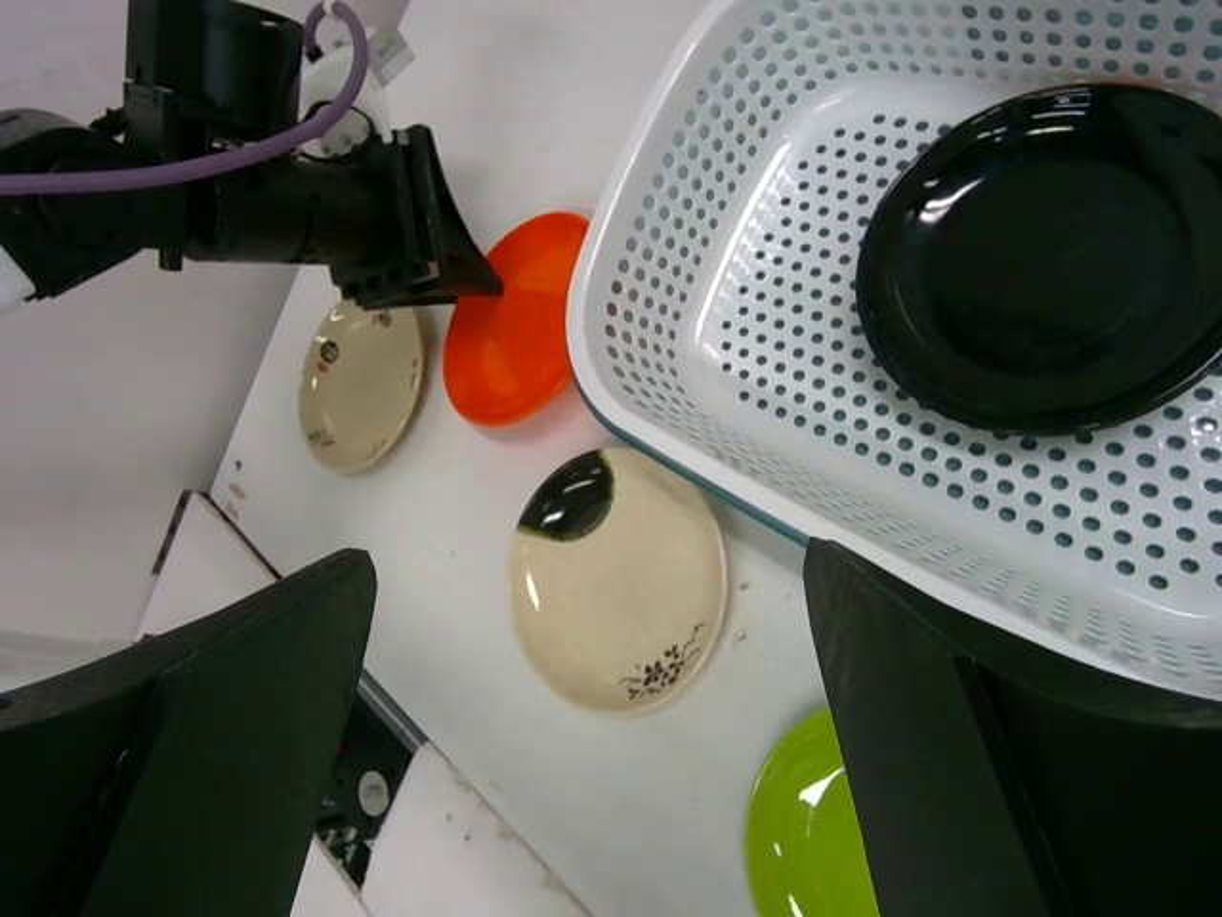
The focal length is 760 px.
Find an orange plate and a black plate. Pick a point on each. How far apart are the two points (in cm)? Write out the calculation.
Orange plate: at (506, 352), depth: about 51.5 cm
Black plate: at (1041, 262), depth: about 31.7 cm
Difference in the image plane: about 25.4 cm
Depth difference = 51.5 - 31.7 = 19.8 cm
Straight-line distance = sqrt(difference in the image plane^2 + depth difference^2) = sqrt(25.4^2 + 19.8^2) = 32.2 cm
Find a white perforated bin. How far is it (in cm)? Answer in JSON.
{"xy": [718, 348], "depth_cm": 42.3}
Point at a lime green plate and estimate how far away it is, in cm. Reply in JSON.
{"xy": [808, 870], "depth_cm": 34.6}
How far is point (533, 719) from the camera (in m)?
0.461
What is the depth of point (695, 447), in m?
0.328
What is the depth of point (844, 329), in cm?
38.2
